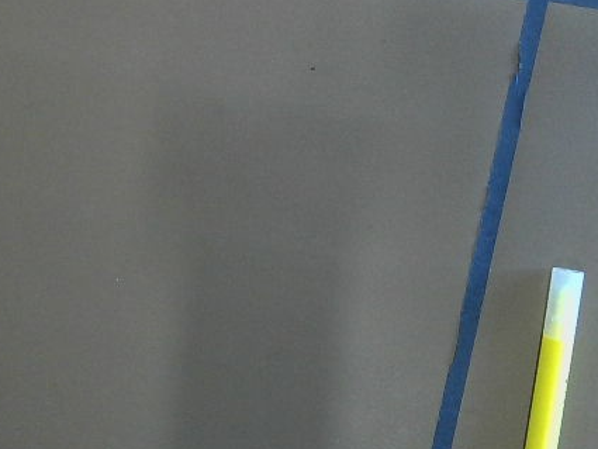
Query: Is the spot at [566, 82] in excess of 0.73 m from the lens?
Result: no
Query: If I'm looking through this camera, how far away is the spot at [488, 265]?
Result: 0.345 m
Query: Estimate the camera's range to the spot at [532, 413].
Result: 0.345 m
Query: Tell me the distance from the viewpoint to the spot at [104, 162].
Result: 0.375 m
